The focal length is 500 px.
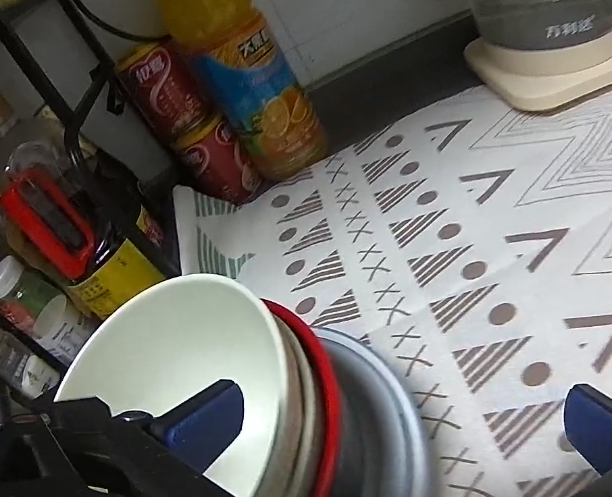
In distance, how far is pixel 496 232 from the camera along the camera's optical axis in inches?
13.62

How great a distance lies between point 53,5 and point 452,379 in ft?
1.645

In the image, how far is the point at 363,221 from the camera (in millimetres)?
424

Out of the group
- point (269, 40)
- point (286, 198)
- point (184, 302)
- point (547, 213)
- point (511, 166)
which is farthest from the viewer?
point (286, 198)

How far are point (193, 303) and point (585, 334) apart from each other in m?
0.222

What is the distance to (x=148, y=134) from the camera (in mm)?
524

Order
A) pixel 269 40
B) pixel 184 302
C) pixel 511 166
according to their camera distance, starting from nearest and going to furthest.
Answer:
pixel 184 302 → pixel 511 166 → pixel 269 40

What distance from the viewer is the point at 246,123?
0.477 m

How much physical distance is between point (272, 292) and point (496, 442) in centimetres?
22.6

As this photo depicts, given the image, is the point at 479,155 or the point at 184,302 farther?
the point at 479,155

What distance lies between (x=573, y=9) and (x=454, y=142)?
0.164 metres

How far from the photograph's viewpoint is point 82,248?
39.4 cm

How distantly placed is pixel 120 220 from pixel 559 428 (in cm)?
32.9

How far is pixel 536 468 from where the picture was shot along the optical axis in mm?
226

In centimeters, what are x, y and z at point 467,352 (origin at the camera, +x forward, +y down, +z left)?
(29.3, 6.4, -9.8)

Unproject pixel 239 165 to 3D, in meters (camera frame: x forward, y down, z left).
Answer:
(0.527, -0.087, 0.072)

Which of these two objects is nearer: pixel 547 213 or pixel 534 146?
pixel 547 213

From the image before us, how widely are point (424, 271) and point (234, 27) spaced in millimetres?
272

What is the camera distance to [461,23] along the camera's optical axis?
0.521 metres

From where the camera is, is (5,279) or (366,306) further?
(5,279)

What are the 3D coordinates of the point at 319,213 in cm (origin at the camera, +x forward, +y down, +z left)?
(46.0, -3.2, -1.2)

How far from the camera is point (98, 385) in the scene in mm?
254

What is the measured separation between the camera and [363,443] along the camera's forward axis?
0.745 ft
